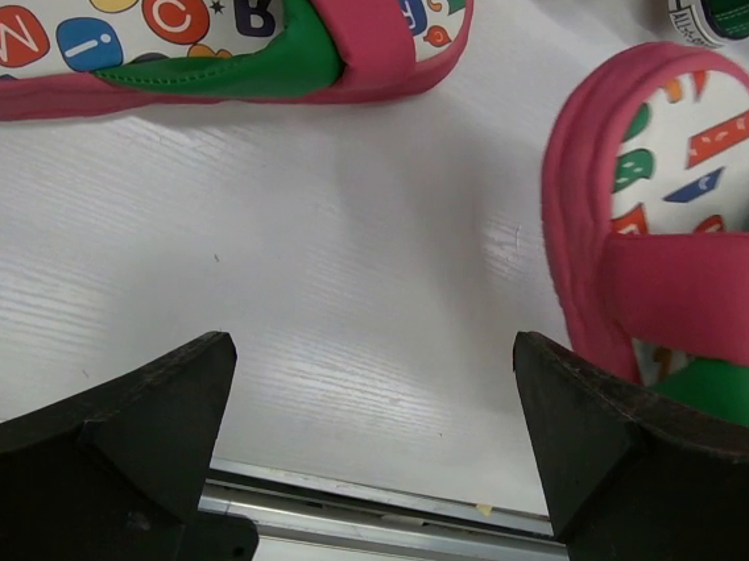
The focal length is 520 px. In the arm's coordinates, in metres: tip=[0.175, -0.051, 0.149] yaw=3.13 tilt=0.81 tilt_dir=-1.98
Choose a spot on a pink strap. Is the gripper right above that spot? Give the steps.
Pink strap: pixel (719, 296)
Going straight down, the gripper lands at: (281, 277)
Gap right in the picture ≈ 0.108 m
Gap up in the picture ≈ 0.009 m (measured in the arm's xy plane; from this camera angle, the point appears below the landing spot)
Picture right, in the arm's axes = (cos(yaw), sin(yaw)) = (cos(3.13), sin(3.13)) = (-1.000, 0.012)
Picture up, in the arm's axes = (-sin(yaw), cos(yaw)) = (-0.012, -1.000)
Move = gap right × picture right + gap up × picture up = 0.108 × (-1.000, 0.012) + 0.009 × (-0.012, -1.000) = (-0.108, -0.008) m
New position = tip + move = (0.175, -0.051) + (-0.108, -0.008) = (0.067, -0.059) m
Distance to move = √((-0.108)² + (-0.008)²) = 0.108 m
Lined up (within 0.02 m)? 0.108 ≥ 0.02, so no
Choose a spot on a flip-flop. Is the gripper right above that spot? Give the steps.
Flip-flop: pixel (659, 146)
Going straight down, the gripper lands at: (281, 277)
Gap right in the picture ≈ 0.107 m
Gap up in the picture ≈ 0.059 m
Picture right, in the arm's axes = (cos(yaw), sin(yaw)) = (cos(3.13), sin(3.13)) = (-1.000, 0.012)
Picture up, in the arm's axes = (-sin(yaw), cos(yaw)) = (-0.012, -1.000)
Move = gap right × picture right + gap up × picture up = 0.107 × (-1.000, 0.012) + 0.059 × (-0.012, -1.000) = (-0.108, -0.058) m
New position = tip + move = (0.175, -0.051) + (-0.108, -0.058) = (0.067, -0.109) m
Distance to move = √((-0.108)² + (-0.058)²) = 0.123 m
Lined up (within 0.02 m)? 0.123 ≥ 0.02, so no
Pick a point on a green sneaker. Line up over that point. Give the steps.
Green sneaker: pixel (721, 0)
Going straight down, the gripper lands at: (281, 277)
Gap right in the picture ≈ 0.248 m
Gap up in the picture ≈ 0.156 m
Picture right, in the arm's axes = (cos(yaw), sin(yaw)) = (cos(3.13), sin(3.13)) = (-1.000, 0.012)
Picture up, in the arm's axes = (-sin(yaw), cos(yaw)) = (-0.012, -1.000)
Move = gap right × picture right + gap up × picture up = 0.248 × (-1.000, 0.012) + 0.156 × (-0.012, -1.000) = (-0.250, -0.153) m
New position = tip + move = (0.175, -0.051) + (-0.250, -0.153) = (-0.075, -0.204) m
Distance to move = √((-0.250)² + (-0.153)²) = 0.293 m
Lined up before the move (within 0.02 m)? 0.293 ≥ 0.02, so no
